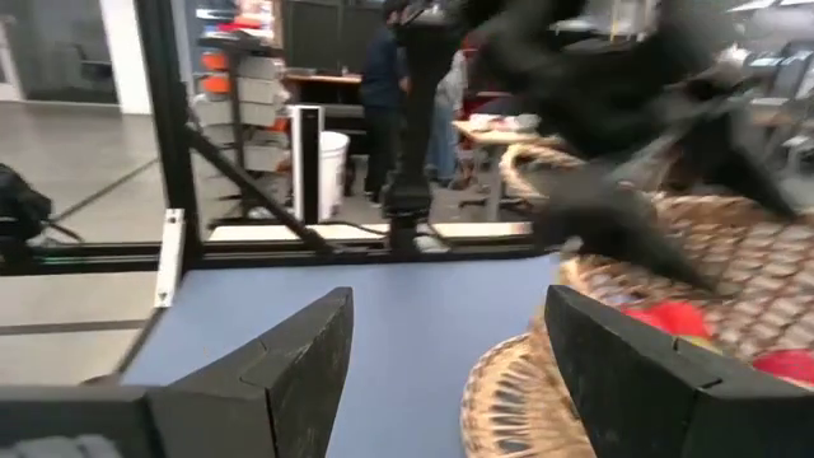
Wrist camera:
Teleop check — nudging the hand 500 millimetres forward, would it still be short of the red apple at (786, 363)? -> No.
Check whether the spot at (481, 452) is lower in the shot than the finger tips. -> Yes.
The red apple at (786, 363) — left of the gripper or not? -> No.
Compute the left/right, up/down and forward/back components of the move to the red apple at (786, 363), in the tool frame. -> Right: 341 millimetres, then down: 193 millimetres, then forward: 218 millimetres.
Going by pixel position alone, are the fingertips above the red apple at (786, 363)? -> Yes.
